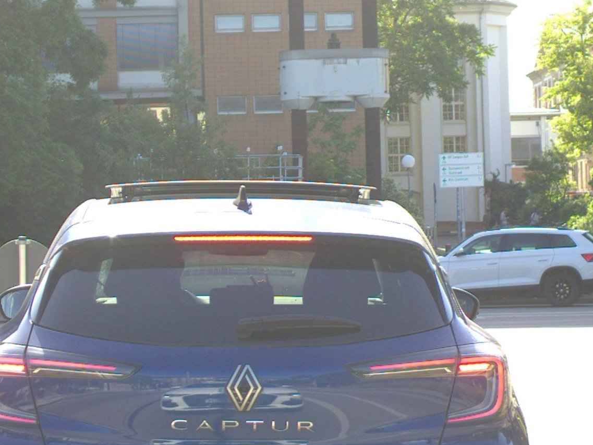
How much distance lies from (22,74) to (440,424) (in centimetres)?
4933

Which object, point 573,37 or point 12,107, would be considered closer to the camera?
point 12,107

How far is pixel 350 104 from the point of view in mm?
67554

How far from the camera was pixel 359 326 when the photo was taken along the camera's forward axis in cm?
502

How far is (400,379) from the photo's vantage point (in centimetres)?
497

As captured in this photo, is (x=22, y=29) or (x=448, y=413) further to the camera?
(x=22, y=29)

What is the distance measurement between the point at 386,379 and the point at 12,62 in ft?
161

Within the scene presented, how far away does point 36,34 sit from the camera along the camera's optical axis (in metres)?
54.3

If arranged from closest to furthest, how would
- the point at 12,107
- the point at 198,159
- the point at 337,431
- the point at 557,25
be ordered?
the point at 337,431, the point at 198,159, the point at 12,107, the point at 557,25

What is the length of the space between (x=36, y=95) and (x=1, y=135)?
1561mm

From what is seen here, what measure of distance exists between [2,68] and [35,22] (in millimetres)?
1878

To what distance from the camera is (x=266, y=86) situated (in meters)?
79.5

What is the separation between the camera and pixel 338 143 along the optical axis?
66.7m

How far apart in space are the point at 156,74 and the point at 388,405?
7544 centimetres

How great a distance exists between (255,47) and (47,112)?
27.5 metres

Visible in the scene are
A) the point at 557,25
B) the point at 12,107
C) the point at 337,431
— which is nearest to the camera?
the point at 337,431

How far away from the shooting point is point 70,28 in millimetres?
54785

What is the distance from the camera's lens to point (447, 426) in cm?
494

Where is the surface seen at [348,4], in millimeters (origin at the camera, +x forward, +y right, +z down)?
(79626, 2293, -9634)

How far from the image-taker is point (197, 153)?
41.3 m

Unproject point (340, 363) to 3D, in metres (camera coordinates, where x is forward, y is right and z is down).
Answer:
(4.90, 0.12, 0.39)

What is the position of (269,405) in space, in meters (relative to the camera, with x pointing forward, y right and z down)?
(4.80, -0.07, 0.49)

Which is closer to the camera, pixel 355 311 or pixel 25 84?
pixel 355 311
